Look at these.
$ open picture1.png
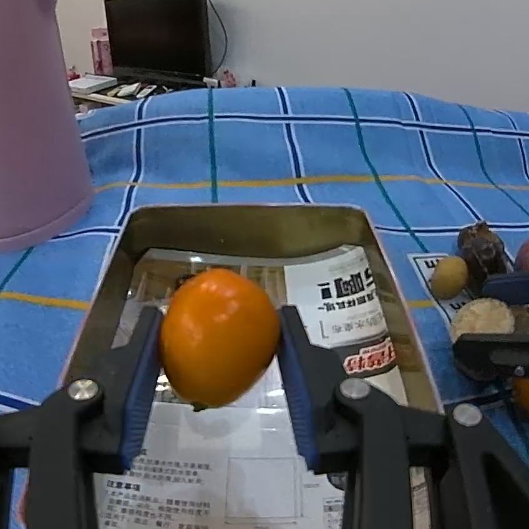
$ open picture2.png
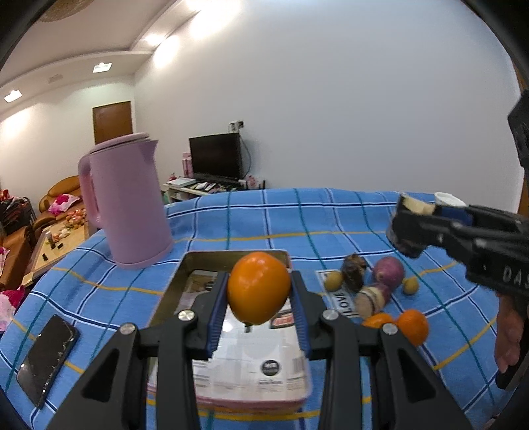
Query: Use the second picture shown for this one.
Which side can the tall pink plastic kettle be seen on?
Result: left
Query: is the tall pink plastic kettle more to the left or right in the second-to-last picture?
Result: left
